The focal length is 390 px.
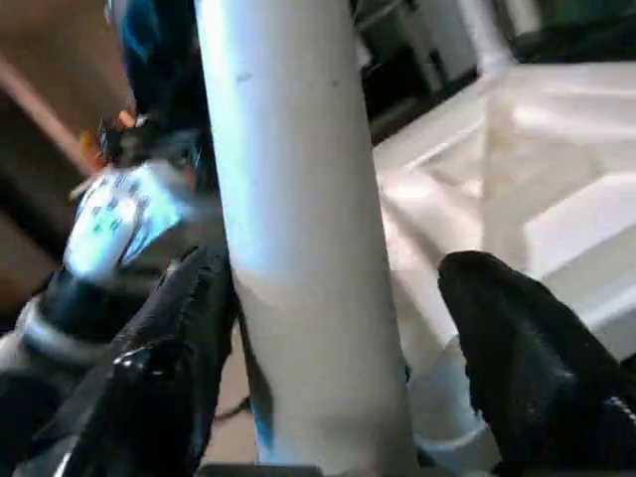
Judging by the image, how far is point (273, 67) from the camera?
0.091 meters

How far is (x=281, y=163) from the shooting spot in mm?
90

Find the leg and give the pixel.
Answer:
[299, 248]
